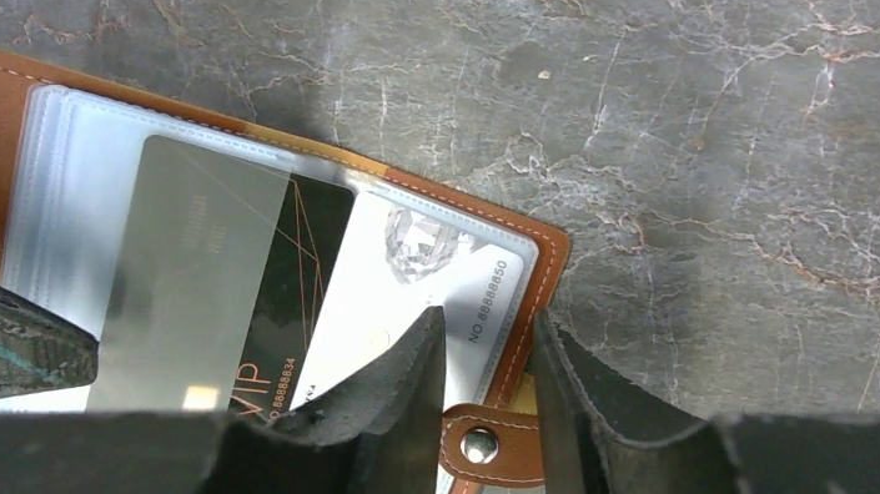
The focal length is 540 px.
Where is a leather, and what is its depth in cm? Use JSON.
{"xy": [514, 469], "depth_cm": 14.0}
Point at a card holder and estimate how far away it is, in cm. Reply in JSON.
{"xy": [6, 74], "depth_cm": 12.7}
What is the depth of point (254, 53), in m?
0.168
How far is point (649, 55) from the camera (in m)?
0.140
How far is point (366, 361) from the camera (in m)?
0.160
